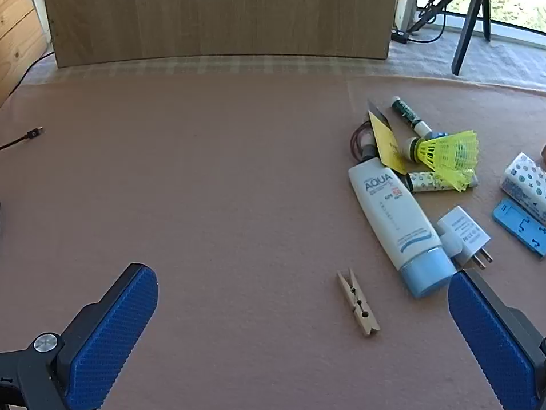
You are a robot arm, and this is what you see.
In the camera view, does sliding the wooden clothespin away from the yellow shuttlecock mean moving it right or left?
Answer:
left
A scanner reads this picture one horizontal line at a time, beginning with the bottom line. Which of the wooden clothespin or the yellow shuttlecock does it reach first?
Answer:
the wooden clothespin
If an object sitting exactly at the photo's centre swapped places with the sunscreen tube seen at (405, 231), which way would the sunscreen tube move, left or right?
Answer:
left
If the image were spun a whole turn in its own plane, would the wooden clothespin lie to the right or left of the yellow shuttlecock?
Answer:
left
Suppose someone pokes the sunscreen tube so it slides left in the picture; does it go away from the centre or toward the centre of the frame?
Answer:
toward the centre
